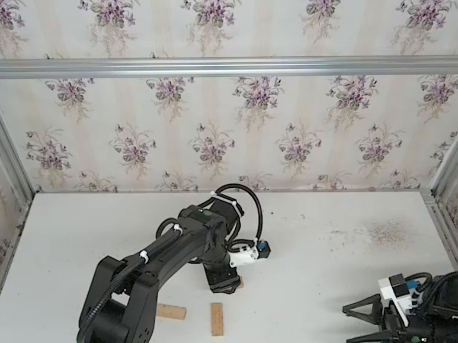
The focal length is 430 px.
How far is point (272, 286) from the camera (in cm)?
102.9
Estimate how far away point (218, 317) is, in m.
0.97
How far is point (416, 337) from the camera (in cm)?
79.9
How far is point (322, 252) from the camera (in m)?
1.11
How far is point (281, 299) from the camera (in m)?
0.99
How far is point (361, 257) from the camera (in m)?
1.10
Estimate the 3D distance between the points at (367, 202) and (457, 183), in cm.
25.5
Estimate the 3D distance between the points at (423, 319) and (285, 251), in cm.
37.9
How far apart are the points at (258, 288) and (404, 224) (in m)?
0.45
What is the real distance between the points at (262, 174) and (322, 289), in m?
0.39
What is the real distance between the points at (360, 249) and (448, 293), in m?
0.37
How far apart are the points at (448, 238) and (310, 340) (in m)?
0.52
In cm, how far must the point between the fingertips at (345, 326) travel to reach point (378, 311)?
8.6
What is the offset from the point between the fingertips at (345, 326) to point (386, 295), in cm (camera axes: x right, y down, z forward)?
5.7, -6.8, -6.2
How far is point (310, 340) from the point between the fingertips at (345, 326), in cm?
12.5
